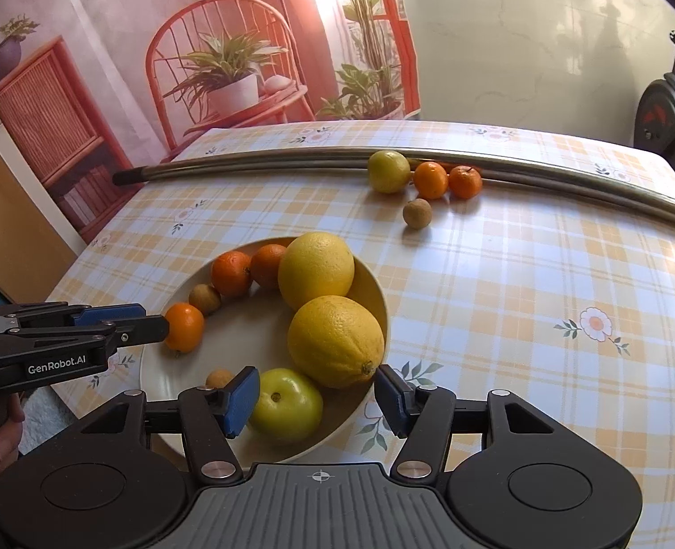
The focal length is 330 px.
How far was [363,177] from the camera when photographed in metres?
0.383

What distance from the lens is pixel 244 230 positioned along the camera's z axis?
1.189 feet

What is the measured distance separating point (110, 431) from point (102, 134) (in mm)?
790

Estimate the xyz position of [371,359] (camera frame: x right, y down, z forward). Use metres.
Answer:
(0.019, 0.046, 0.177)

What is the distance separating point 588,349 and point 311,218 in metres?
0.289

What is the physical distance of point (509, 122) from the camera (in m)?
1.203

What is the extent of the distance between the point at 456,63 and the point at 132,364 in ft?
4.718

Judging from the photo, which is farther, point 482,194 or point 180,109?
point 180,109

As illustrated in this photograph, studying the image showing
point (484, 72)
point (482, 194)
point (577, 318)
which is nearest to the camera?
point (577, 318)

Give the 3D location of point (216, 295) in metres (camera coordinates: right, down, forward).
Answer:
(-0.103, 0.017, 0.271)

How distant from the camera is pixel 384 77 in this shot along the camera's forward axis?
100.9 cm

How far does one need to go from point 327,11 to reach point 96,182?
78.9 centimetres

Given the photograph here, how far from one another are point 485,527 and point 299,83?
1014mm

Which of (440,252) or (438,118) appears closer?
(440,252)

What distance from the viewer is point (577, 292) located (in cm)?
22.0

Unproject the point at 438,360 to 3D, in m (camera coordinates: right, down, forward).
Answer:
(0.070, 0.058, 0.215)

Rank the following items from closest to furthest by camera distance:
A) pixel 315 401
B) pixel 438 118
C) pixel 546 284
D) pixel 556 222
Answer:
1. pixel 315 401
2. pixel 546 284
3. pixel 556 222
4. pixel 438 118

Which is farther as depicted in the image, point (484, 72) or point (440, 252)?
point (484, 72)

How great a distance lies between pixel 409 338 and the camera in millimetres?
233

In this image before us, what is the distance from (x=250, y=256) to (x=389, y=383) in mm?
218

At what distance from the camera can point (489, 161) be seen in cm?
31.6

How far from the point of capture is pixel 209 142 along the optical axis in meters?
0.598

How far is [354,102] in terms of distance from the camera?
0.999 meters
